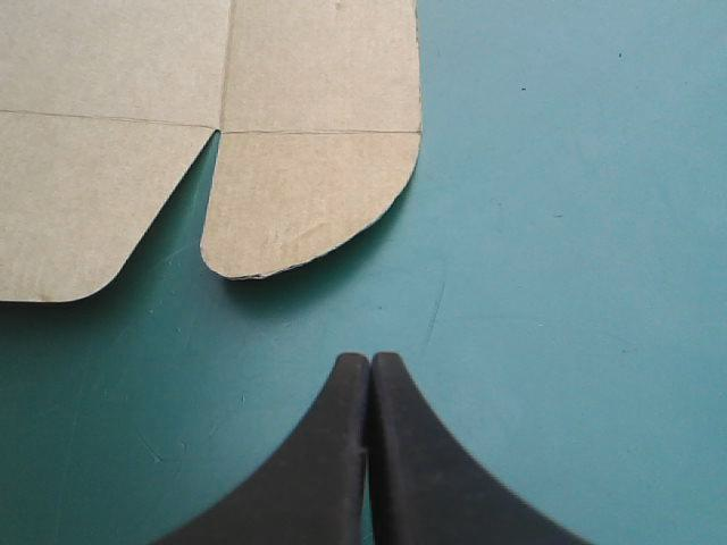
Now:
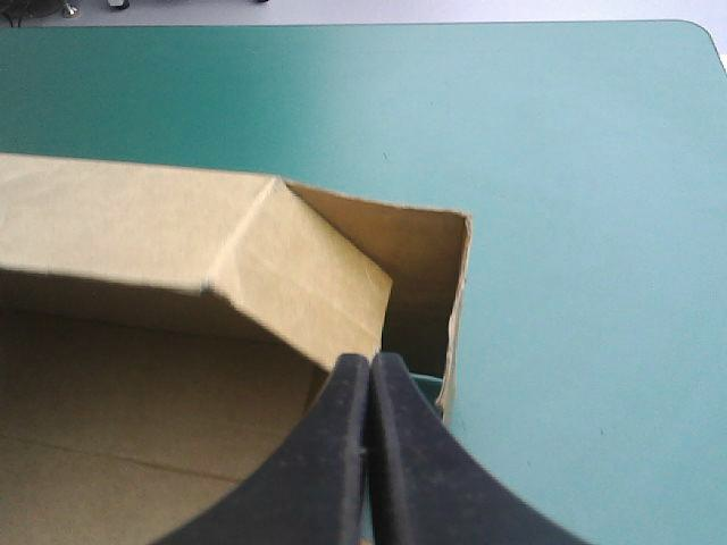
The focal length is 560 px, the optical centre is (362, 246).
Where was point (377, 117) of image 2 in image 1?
out of view
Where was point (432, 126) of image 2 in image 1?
out of view
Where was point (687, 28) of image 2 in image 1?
out of view
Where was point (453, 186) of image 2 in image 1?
out of view
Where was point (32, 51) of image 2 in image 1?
out of view
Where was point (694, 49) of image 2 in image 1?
out of view
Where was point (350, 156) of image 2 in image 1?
out of view
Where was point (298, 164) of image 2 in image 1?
out of view
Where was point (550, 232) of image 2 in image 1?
out of view
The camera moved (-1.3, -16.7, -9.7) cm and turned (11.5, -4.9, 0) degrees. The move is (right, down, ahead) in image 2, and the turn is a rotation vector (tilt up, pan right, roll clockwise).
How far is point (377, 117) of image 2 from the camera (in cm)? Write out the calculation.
Same point in image 1: out of view, so can't triangulate
Depth by eye ≈ 58.9 cm
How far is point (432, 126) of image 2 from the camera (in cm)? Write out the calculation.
Same point in image 1: out of view, so can't triangulate
Depth by eye ≈ 57.3 cm
